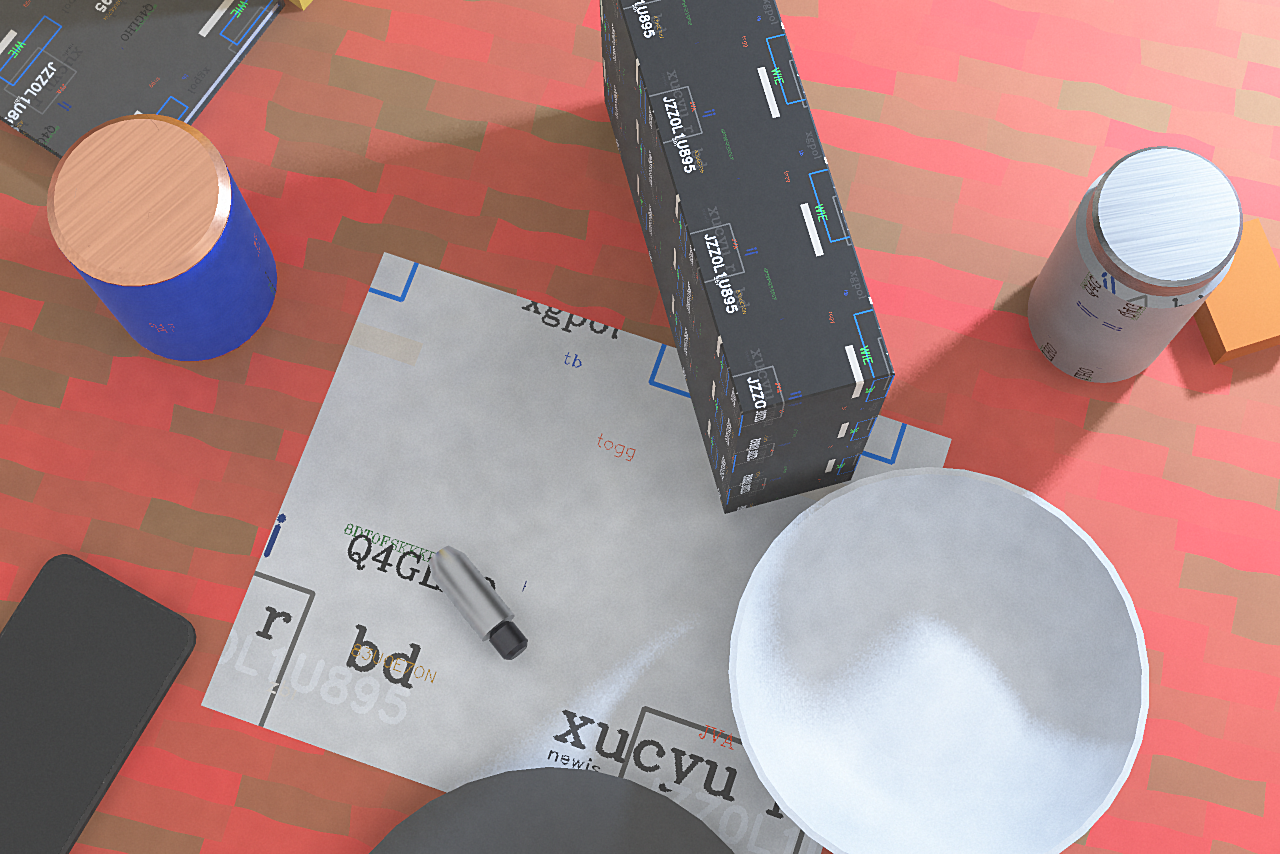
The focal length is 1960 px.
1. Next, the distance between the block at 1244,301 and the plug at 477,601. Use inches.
About 14.2 inches
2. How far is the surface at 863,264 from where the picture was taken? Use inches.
About 35.1 inches
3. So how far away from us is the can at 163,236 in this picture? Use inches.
About 30.7 inches
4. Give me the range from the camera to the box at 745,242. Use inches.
About 28.4 inches
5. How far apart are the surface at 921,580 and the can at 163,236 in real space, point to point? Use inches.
About 13.7 inches
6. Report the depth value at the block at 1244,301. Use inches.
About 34.1 inches
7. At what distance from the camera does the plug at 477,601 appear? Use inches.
About 32.8 inches
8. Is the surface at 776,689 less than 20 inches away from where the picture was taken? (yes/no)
No
